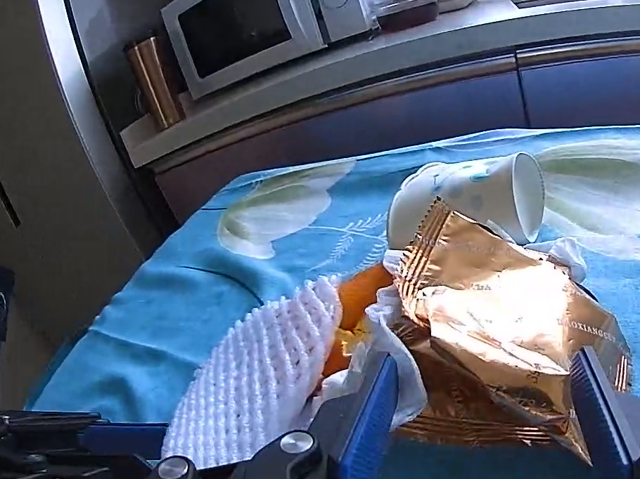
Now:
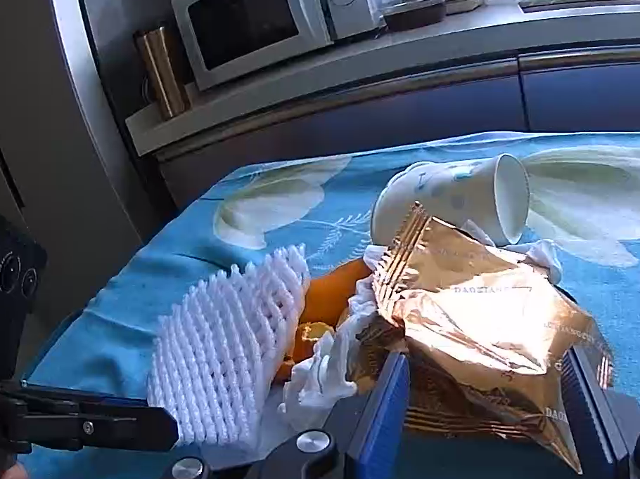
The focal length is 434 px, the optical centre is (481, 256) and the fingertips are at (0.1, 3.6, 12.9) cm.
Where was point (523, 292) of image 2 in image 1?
[545, 290]
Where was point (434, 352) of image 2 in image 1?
[461, 353]
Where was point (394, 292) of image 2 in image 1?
[417, 289]
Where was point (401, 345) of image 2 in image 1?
[426, 345]
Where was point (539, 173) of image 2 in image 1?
[551, 170]
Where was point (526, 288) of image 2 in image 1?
[548, 286]
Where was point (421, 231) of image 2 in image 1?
[443, 225]
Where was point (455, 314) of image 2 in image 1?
[478, 313]
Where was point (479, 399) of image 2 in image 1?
[505, 401]
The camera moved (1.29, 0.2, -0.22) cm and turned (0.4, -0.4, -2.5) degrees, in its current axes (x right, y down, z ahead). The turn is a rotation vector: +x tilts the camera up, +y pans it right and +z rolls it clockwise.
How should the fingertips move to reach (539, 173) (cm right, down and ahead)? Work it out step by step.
In image 1: (551, 170)
Lens distortion: small
Corrected for the turn = (551, 170) rotated by (-0.4, 0.4, 2.5) degrees = (558, 176)
Shift in x = 558 − 539 = 19 px
Pixels from centre = 558 − 481 = 77 px
Depth = (focal length × move right − pixels from centre × move ahead) ÷ shift = (434 × 1.29 − 77 × (-0.22)) ÷ 19 = (559.86 − (-16.94)) ÷ 19 = 576.8 ÷ 19 = 30.4 cm
Right of the camera = (x − centre x) × depth ÷ focal length = (539 − 481) × 30.4 ÷ 434 = 4.1 cm
Down from the camera = (y − centre y) × depth ÷ focal length = (173 − 256) × 30.4 ÷ 434 = -5.8 cm
Offset = (right, down, depth) − fingertips = (4.1, -5.8, 30.4) − (0.1, 3.6, 12.9) = (4.0, -9.4, 17.5) cm
Between the fingers? no
